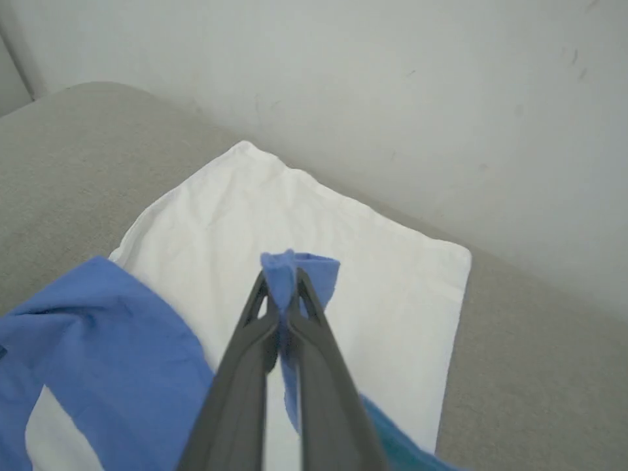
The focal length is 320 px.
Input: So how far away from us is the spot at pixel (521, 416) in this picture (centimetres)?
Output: ~29.9 centimeters.
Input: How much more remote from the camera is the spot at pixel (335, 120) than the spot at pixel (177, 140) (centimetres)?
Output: ~11.0 centimeters.
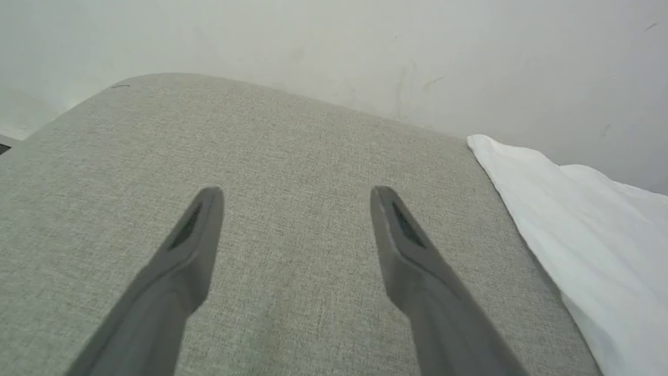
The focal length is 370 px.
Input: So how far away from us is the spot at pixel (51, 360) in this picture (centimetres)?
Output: ~14.8 centimeters.
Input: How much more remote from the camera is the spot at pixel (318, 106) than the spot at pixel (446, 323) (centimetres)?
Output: ~28.5 centimeters.
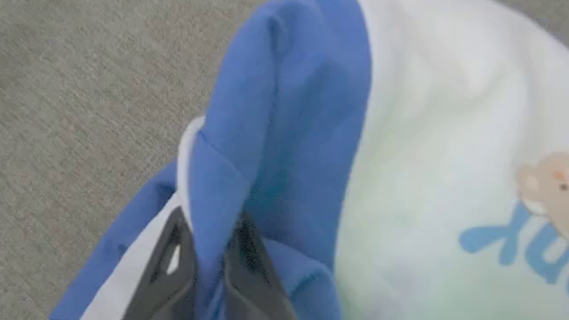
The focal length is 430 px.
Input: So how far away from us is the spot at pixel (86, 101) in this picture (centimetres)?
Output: ~16.7 centimeters.
